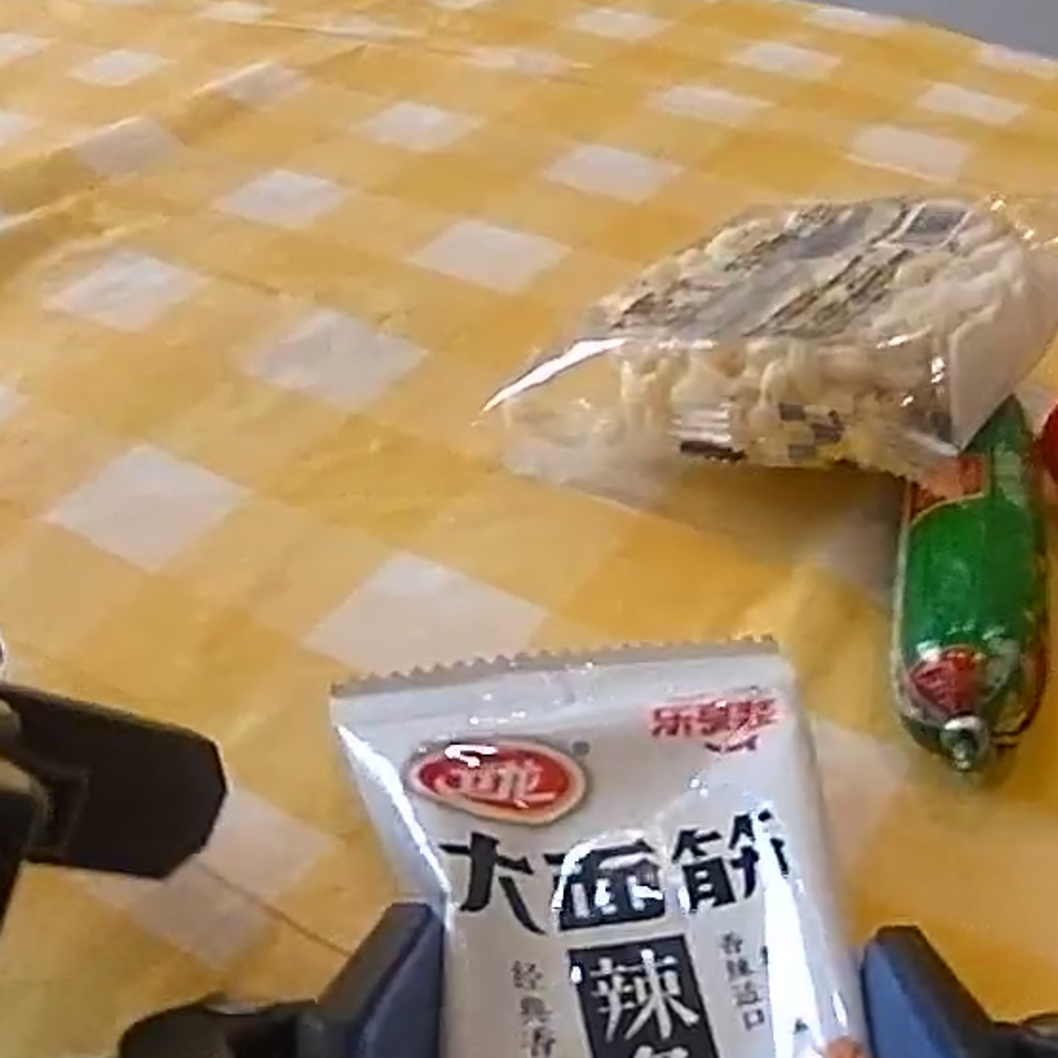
How far should the jaws open to grab the green sausage-shaped stick (meters)?

That'd be about 0.023 metres.

The table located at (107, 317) vs the green sausage-shaped stick, which is nearer the lens?

Pretty sure it's the green sausage-shaped stick.

Calculate the distance from the table to the green sausage-shaped stick located at (967, 585). [meters]

That's roughly 0.199 metres.

Depth to the white snack packet, please. [meters]

Approximately 0.138 metres.

